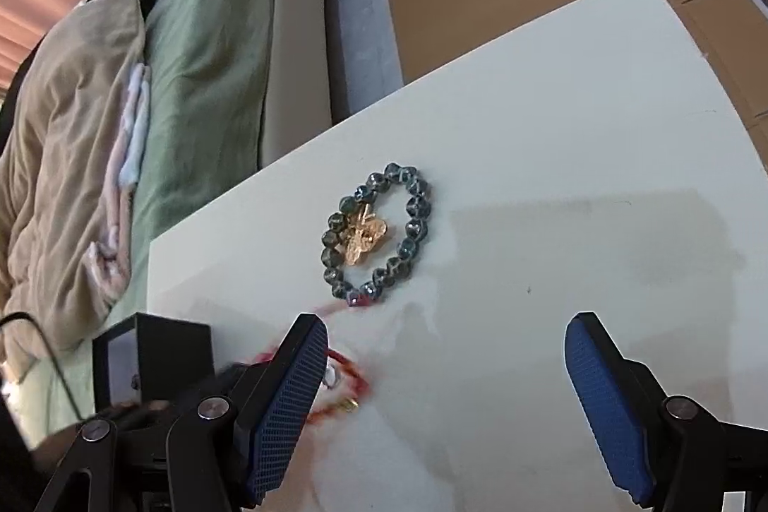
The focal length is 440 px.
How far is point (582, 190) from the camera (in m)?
0.169
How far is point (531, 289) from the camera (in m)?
0.168
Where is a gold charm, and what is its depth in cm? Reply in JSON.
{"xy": [368, 229], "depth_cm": 20.9}
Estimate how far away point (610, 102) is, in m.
0.171
